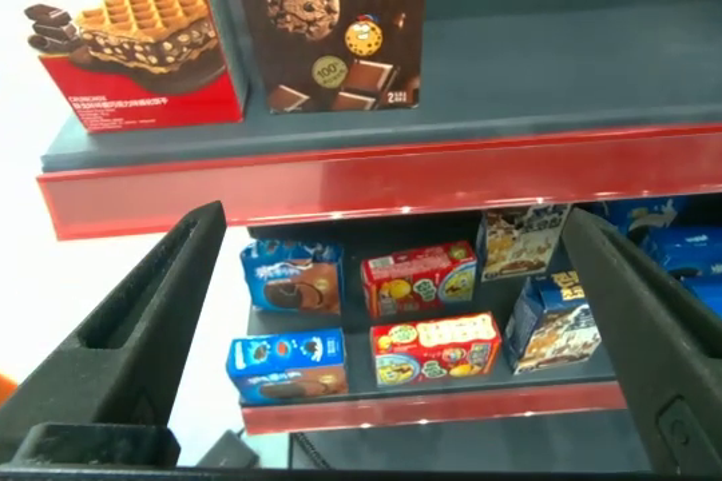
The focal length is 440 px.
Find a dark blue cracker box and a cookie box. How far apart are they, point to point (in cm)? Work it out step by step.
Dark blue cracker box: pixel (284, 366), depth ≈ 47.2 cm
Cookie box: pixel (441, 348), depth ≈ 48.4 cm
Offset across the image ≈ 17.3 cm
Depth offset = 48.4 - 47.2 = 1.2 cm
Straight-line distance = sqrt(offset across the image^2 + depth offset^2) = sqrt(17.3^2 + 1.2^2) = 17.3 cm
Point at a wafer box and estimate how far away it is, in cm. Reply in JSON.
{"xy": [138, 55], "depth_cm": 21.8}
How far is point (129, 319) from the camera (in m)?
0.087
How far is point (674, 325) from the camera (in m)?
0.084
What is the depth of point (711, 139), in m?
0.240
